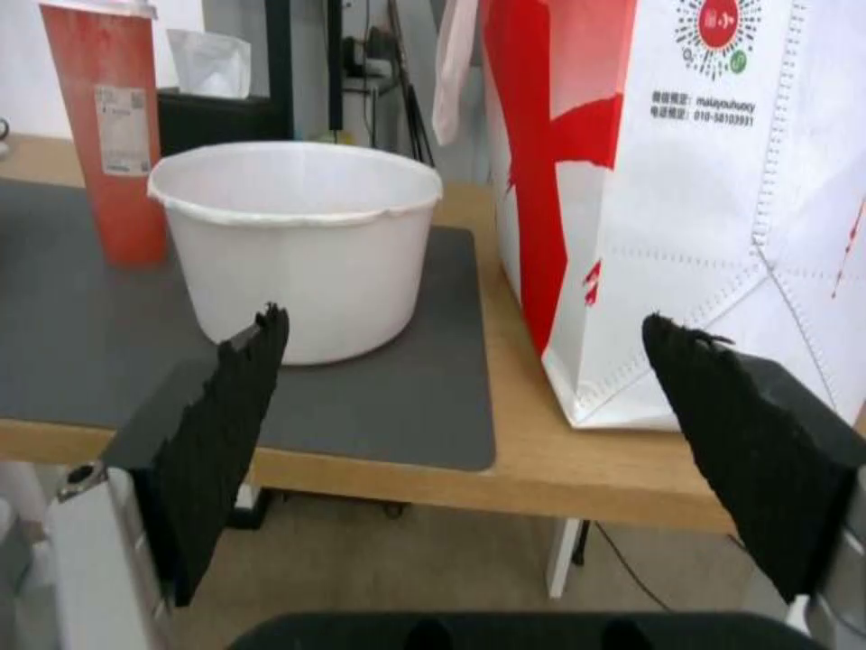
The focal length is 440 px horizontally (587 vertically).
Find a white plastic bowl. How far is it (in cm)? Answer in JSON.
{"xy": [297, 245], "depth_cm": 28.6}
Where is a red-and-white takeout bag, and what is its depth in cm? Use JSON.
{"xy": [686, 180], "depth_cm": 26.0}
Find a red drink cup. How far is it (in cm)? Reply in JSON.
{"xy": [108, 136], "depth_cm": 39.7}
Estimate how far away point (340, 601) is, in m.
1.092
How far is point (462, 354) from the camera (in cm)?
37.4
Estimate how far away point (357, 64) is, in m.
2.053
